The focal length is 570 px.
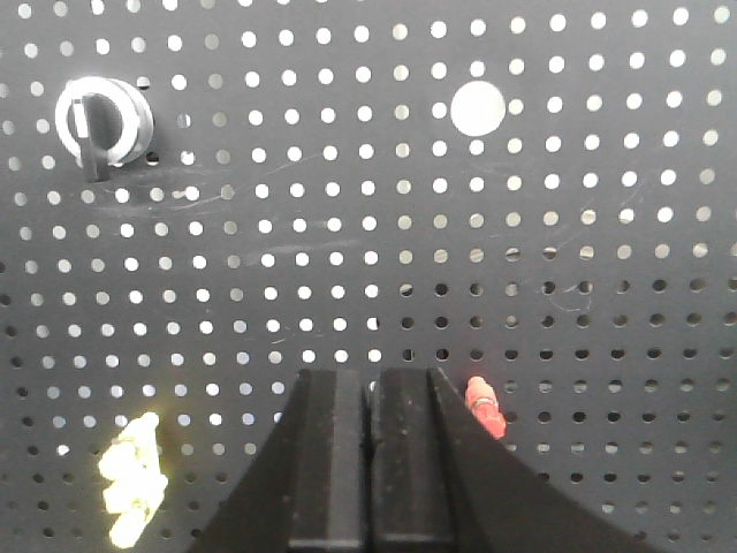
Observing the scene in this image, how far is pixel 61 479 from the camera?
0.304 meters

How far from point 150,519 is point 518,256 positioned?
23.5cm

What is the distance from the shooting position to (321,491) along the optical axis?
2.99 inches

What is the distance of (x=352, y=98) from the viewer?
0.255 meters

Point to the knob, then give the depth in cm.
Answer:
[101, 119], 25.0 cm

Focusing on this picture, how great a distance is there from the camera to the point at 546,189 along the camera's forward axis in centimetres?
25.7

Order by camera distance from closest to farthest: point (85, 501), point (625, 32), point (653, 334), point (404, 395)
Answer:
1. point (404, 395)
2. point (625, 32)
3. point (653, 334)
4. point (85, 501)

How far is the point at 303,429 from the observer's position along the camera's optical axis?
0.090m

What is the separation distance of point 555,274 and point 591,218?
0.030m

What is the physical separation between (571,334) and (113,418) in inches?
9.12

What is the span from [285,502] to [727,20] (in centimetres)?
26.7

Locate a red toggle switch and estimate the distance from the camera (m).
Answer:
(485, 407), 0.252 m

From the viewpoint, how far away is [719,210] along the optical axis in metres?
0.257

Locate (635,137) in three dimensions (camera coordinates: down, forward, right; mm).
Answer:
(-53, 251, 117)

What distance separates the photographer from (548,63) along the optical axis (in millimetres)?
246

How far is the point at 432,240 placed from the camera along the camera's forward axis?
0.265m

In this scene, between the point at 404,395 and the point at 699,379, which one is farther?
the point at 699,379

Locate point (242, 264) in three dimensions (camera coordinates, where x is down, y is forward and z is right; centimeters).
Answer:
(0.3, 27.3, -6.0)

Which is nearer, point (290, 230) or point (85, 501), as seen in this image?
point (290, 230)
